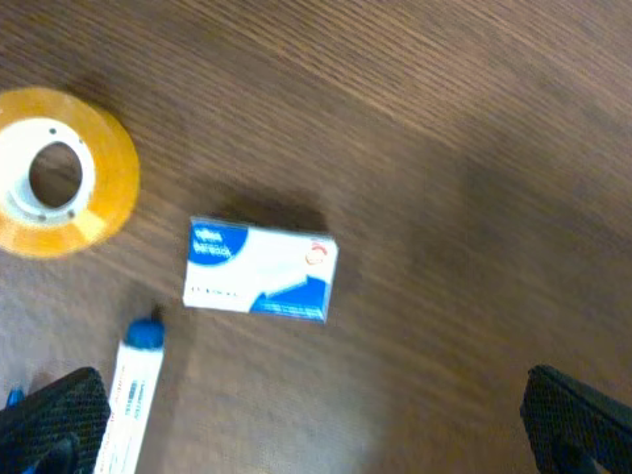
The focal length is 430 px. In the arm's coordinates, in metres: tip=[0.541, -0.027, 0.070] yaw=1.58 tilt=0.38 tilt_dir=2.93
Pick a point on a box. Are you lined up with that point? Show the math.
Box: at (260, 270)
Going straight down, the gripper lands at: (303, 317)
Error right in the image ≈ -0.016 m
Error up in the image ≈ 0.017 m
Image right, in the arm's axes = (cos(yaw), sin(yaw)) = (cos(1.58), sin(1.58)) = (-0.009, 1.000)
Image up, in the arm's axes = (-sin(yaw), cos(yaw)) = (-1.000, -0.009)
Move = error right · image right + error up · image up = -0.016 · (-0.009, 1.000) + 0.017 · (-1.000, -0.009) = (-0.017, -0.016) m
New position = tip + move = (0.541, -0.027) + (-0.017, -0.016) = (0.524, -0.043) m
Distance to move = √((-0.017)² + (-0.016)²) = 0.023 m
Lined up (within 0.02 m)? 0.023 ≥ 0.02, so no
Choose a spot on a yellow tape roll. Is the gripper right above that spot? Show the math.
Yellow tape roll: at (34, 117)
Going straight down, the gripper lands at: (303, 317)
Error right in the image ≈ -0.088 m
Error up in the image ≈ 0.068 m
Image right, in the arm's axes = (cos(yaw), sin(yaw)) = (cos(1.58), sin(1.58)) = (-0.009, 1.000)
Image up, in the arm's axes = (-sin(yaw), cos(yaw)) = (-1.000, -0.009)
Move = error right · image right + error up · image up = -0.088 · (-0.009, 1.000) + 0.068 · (-1.000, -0.009) = (-0.067, -0.089) m
New position = tip + move = (0.541, -0.027) + (-0.067, -0.089) = (0.474, -0.116) m
Distance to move = √((-0.067)² + (-0.089)²) = 0.111 m
Lined up (within 0.02 m)? 0.111 ≥ 0.02, so no
